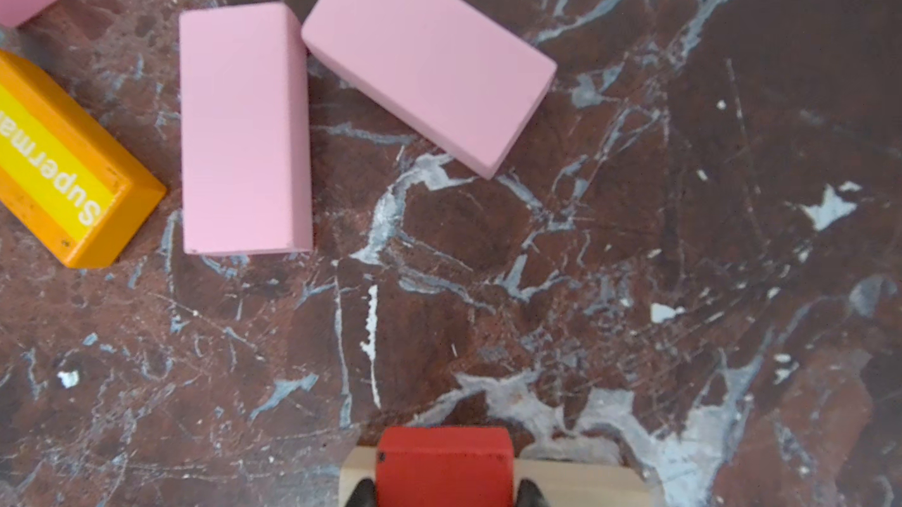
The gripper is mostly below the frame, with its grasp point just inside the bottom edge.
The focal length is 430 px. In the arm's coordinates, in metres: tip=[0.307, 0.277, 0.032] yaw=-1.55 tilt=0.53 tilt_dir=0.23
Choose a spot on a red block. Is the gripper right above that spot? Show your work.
Red block: at (445, 471)
Where the gripper would land: (436, 499)
Offset right in the image ~ 0.002 m
Offset up in the image ~ 0.008 m
Image right, in the arm's axes = (cos(yaw), sin(yaw)) = (cos(-1.55), sin(-1.55)) = (0.021, -1.000)
Image up, in the arm's axes = (-sin(yaw), cos(yaw)) = (1.000, 0.021)
Move = offset right * image right + offset up * image up = 0.002 * (0.021, -1.000) + 0.008 * (1.000, 0.021) = (0.008, -0.002) m
Goal = tip + move = (0.307, 0.277) + (0.008, -0.002) = (0.315, 0.275) m
Distance to move = sqrt(0.008**2 + (-0.002)**2) = 0.008 m
Lined up (within 0.02 m)? 0.008 < 0.02, so yes
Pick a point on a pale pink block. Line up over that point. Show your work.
Pale pink block: at (247, 181)
Where the gripper would land: (436, 499)
Offset right in the image ~ -0.050 m
Offset up in the image ~ 0.069 m
Image right, in the arm's axes = (cos(yaw), sin(yaw)) = (cos(-1.55), sin(-1.55)) = (0.021, -1.000)
Image up, in the arm's axes = (-sin(yaw), cos(yaw)) = (1.000, 0.021)
Move = offset right * image right + offset up * image up = -0.050 * (0.021, -1.000) + 0.069 * (1.000, 0.021) = (0.068, 0.051) m
Goal = tip + move = (0.307, 0.277) + (0.068, 0.051) = (0.375, 0.328) m
Distance to move = sqrt(0.068**2 + 0.051**2) = 0.085 m
Already lined up (within 0.02 m)? 0.085 >= 0.02, so no
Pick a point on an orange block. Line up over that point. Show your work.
Orange block: at (40, 152)
Where the gripper would land: (436, 499)
Offset right in the image ~ -0.107 m
Offset up in the image ~ 0.077 m
Image right, in the arm's axes = (cos(yaw), sin(yaw)) = (cos(-1.55), sin(-1.55)) = (0.021, -1.000)
Image up, in the arm's axes = (-sin(yaw), cos(yaw)) = (1.000, 0.021)
Move = offset right * image right + offset up * image up = -0.107 * (0.021, -1.000) + 0.077 * (1.000, 0.021) = (0.075, 0.109) m
Goal = tip + move = (0.307, 0.277) + (0.075, 0.109) = (0.382, 0.386) m
Distance to move = sqrt(0.075**2 + 0.109**2) = 0.132 m
Already lined up (within 0.02 m)? 0.132 >= 0.02, so no
